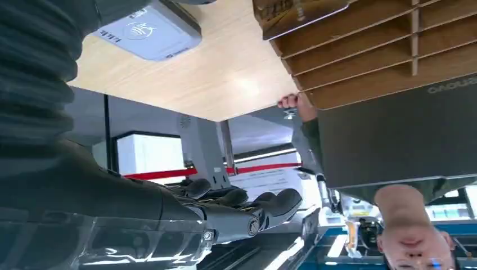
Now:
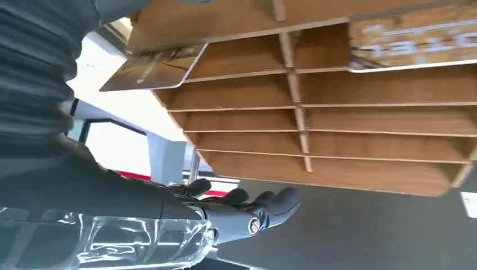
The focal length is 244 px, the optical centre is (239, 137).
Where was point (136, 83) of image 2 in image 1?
[299, 21]
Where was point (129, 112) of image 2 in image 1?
[183, 100]
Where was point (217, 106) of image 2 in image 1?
[334, 36]
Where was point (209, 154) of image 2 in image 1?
[311, 92]
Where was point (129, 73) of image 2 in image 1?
[281, 19]
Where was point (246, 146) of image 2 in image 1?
[352, 70]
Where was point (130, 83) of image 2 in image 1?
[292, 24]
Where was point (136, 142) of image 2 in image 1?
[164, 143]
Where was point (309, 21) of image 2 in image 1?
out of view
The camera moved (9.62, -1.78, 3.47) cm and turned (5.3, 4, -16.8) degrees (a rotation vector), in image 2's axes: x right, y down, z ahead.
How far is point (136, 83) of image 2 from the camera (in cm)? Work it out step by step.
Match in image 1: (299, 21)
Lens distortion: small
Corrected for the turn = (299, 21) rotated by (-5.3, -4, 16.8) degrees = (306, 67)
Disparity in x = 306 - 136 = 170 px
Pixels from centre = 306 - 239 = 67 px
Depth = (focal length × move right - pixels from centre × move ahead) / disparity = (244 × 9.62 - 67 × 3.47) / 170 = (2347.28 - 232.49) / 170 = 2114.79 / 170 = 12.4 cm
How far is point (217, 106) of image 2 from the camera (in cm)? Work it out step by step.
Match in image 1: (334, 36)
Lens distortion: small
Corrected for the turn = (334, 36) rotated by (-5.3, -4, 16.8) degrees = (333, 91)
Disparity in x = 333 - 217 = 116 px
Pixels from centre = 333 - 239 = 94 px
Depth = (focal length × move right - pixels from centre × move ahead) / disparity = (244 × 9.62 - 94 × 3.47) / 116 = (2347.28 - 326.18) / 116 = 2021.1 / 116 = 17.4 cm
